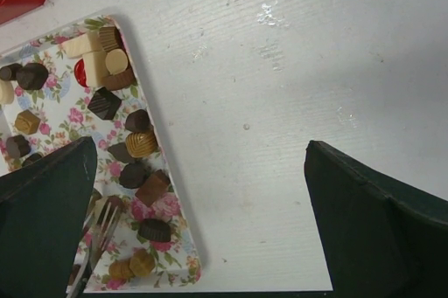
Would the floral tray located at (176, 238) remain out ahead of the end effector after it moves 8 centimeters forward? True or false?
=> false
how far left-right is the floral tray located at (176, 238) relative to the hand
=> 3.0 centimeters to the left to line up with the floral tray located at (176, 238).
